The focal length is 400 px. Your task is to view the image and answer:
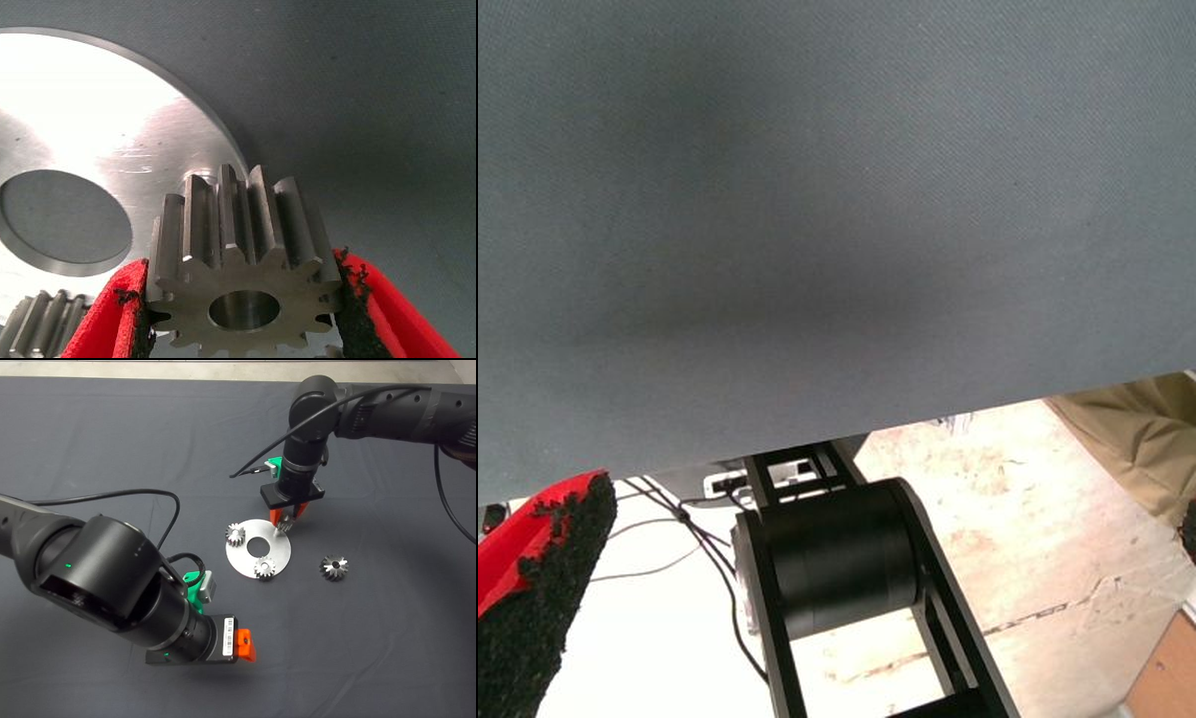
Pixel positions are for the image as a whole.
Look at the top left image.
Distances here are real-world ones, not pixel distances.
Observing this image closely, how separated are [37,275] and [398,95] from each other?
0.15 metres

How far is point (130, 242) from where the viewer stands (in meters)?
0.15

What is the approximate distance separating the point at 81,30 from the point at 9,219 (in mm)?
82

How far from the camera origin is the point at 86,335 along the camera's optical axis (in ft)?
0.23

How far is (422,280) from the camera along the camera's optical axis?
0.568 ft

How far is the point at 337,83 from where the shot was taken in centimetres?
12.2

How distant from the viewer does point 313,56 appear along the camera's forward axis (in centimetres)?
11.7

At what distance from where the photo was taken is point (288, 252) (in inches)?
3.18

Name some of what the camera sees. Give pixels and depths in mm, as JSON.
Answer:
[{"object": "smaller gear", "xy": [234, 269], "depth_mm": 77}]

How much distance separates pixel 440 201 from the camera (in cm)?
15.0

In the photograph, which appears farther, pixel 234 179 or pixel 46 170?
pixel 46 170

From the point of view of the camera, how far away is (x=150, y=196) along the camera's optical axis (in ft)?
0.44

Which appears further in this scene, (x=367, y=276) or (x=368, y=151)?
(x=368, y=151)

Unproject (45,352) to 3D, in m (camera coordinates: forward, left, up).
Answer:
(0.143, 0.070, -0.063)

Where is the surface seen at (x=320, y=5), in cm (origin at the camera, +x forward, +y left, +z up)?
(10.9, -2.3, 4.7)

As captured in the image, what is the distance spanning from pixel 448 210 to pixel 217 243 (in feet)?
0.36

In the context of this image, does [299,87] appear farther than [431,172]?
No

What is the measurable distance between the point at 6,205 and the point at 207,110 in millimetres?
86
